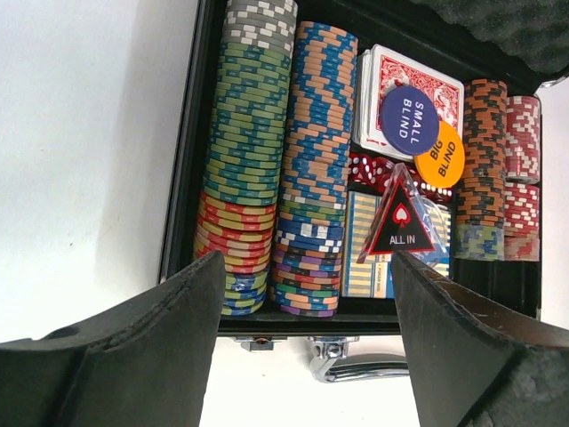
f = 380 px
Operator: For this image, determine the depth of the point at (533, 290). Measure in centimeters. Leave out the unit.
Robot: 30.3
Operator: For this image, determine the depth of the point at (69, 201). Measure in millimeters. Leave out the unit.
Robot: 195
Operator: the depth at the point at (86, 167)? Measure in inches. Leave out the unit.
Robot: 7.9
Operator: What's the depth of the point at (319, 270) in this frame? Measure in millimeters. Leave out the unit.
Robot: 201
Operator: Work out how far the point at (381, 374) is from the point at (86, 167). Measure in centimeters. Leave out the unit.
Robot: 22.4
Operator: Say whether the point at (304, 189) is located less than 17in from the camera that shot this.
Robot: Yes
